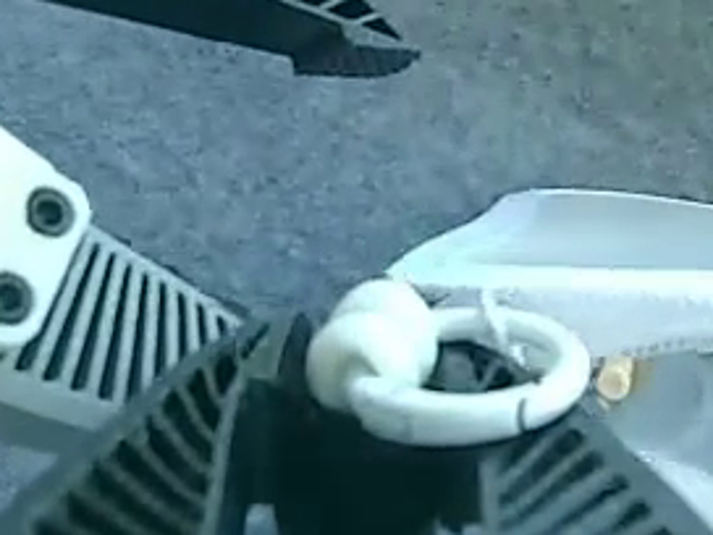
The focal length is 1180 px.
From the lens, the point at (74, 208) is about 0.142 m away.
The point at (90, 48) sits 0.399 m from the camera.
Measured from the camera, the farther of the point at (137, 475) and the point at (90, 40) is the point at (90, 40).
Of the two, the point at (93, 253) and the point at (24, 77), the farther is the point at (24, 77).
The point at (195, 179) lies at roughly 0.360 m from the camera.
A string stretched from the point at (74, 208) to the point at (195, 179) would measure 0.220 m.
